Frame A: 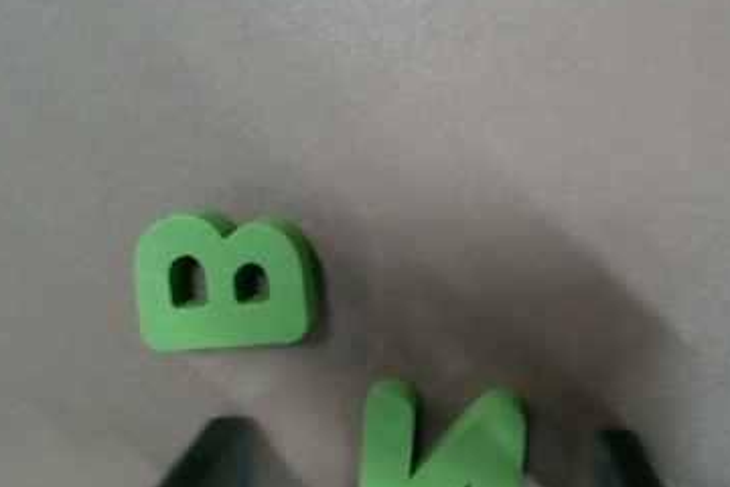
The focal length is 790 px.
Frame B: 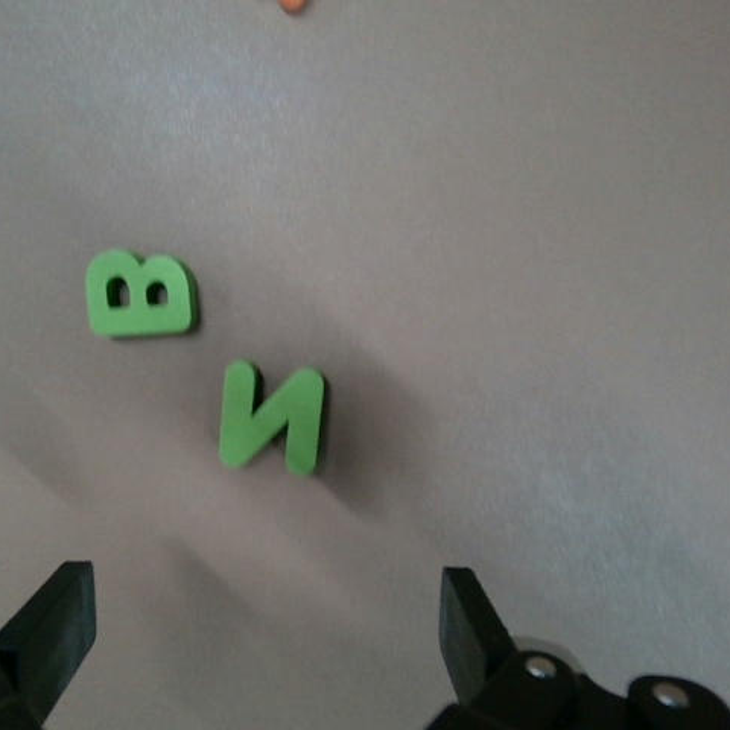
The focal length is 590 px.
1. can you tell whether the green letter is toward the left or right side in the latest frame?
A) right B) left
B)
